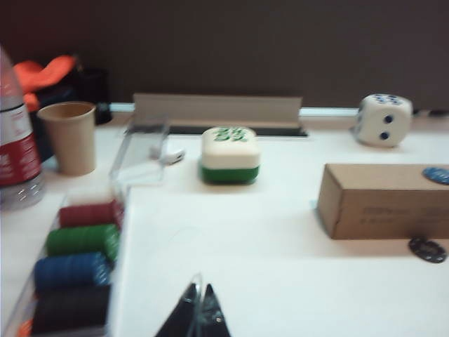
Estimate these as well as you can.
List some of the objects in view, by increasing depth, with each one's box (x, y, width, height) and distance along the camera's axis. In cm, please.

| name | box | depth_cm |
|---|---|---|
| thread spool | [32, 286, 78, 49] | 24.3 |
| thread spool | [34, 252, 76, 41] | 26.8 |
| clear plastic box | [1, 198, 113, 139] | 27.5 |
| thread spool | [46, 224, 73, 37] | 30.5 |
| thread spool | [59, 201, 64, 26] | 34.9 |
| brown cardboard box | [318, 164, 131, 75] | 35.2 |
| poker chip | [408, 238, 39, 25] | 35.8 |
| thread spool | [67, 185, 48, 21] | 37.7 |
| plastic bottle | [0, 46, 44, 165] | 39.8 |
| paper cup | [37, 102, 58, 74] | 44.7 |
| white earbud | [150, 143, 36, 22] | 52.7 |
| clear plastic box | [109, 115, 60, 80] | 53.7 |
| white dice | [354, 94, 59, 53] | 59.5 |

